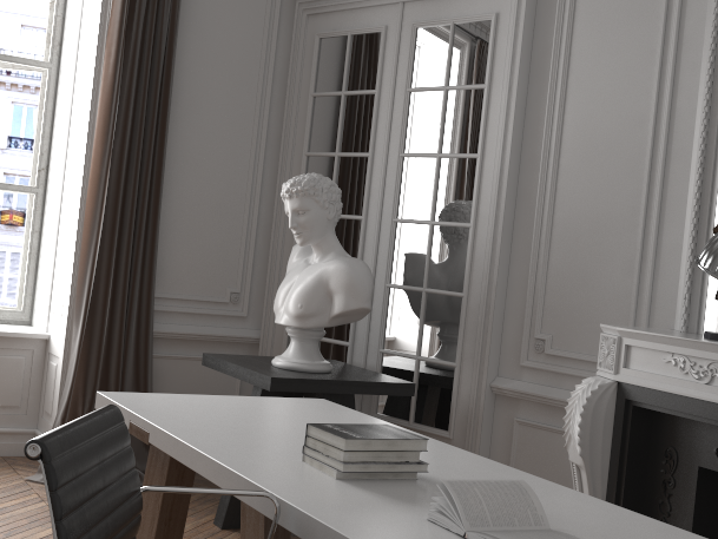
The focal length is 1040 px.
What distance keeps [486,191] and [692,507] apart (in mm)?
1747

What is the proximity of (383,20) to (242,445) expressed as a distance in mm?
3172

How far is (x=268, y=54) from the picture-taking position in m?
5.94

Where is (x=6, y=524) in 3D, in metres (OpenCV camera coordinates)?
(-1.51, 1.09, 4.39)

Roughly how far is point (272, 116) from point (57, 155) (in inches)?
49.6

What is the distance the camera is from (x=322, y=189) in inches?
190

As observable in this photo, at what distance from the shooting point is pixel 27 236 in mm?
6086

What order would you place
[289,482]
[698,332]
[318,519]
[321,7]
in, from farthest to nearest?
[321,7], [698,332], [289,482], [318,519]

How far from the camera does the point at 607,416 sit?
4.02 metres

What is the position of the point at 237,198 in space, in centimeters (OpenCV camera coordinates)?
(-69, -40, 589)

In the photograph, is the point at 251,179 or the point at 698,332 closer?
the point at 698,332

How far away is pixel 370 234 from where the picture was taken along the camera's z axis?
544 centimetres

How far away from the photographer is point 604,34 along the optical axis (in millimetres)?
4658

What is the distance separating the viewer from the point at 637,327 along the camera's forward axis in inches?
166

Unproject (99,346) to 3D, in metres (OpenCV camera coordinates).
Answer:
(-1.35, 0.40, 5.35)

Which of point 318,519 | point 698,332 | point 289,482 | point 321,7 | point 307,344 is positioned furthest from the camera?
point 321,7

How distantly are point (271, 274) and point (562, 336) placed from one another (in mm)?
1857

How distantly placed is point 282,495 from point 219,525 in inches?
99.9

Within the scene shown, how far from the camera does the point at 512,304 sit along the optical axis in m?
4.90

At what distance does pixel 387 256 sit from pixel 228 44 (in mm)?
1562

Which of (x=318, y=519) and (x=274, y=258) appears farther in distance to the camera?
(x=274, y=258)

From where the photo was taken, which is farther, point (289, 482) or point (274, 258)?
point (274, 258)

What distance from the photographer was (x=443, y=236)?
202 inches
